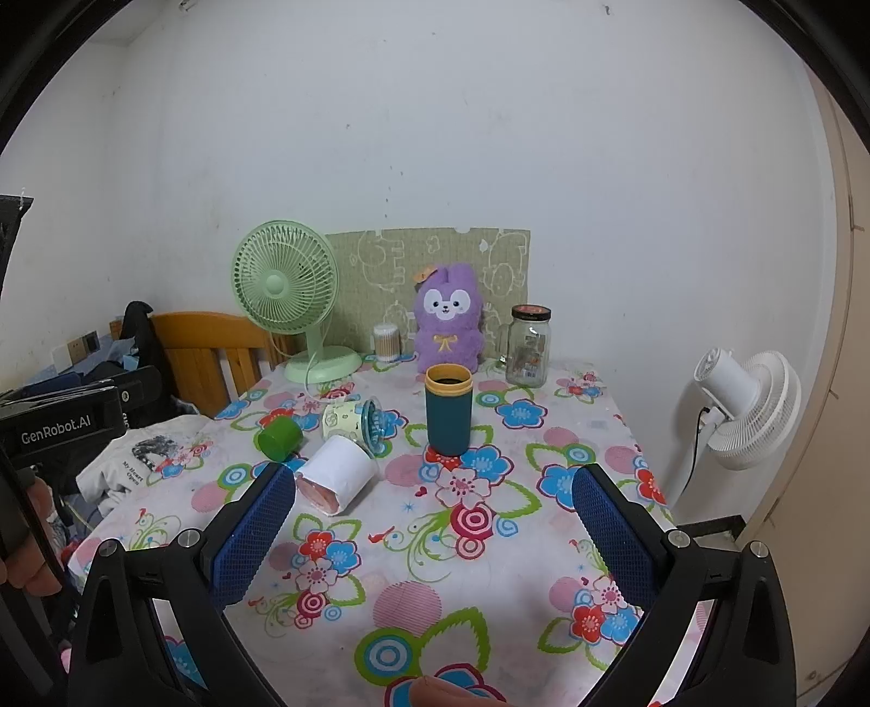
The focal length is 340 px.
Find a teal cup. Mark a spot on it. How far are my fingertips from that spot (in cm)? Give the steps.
Where the fingertips would meet: pixel (435, 463), depth ≈ 12.9 cm
Teal cup: pixel (449, 416), depth ≈ 40.8 cm
Forward = object depth - fingertip depth = 40.8 - 12.9 = 27.9 cm
Right of the fingertips ≈ 1.9 cm
Down from the fingertips ≈ 1.9 cm
Distance = √(forward² + right² + down²) = √(27.9² + 1.9² + 1.9²) = 28.0 cm
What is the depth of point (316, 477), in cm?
31.7
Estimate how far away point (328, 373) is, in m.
0.663
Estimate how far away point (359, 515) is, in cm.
33.9
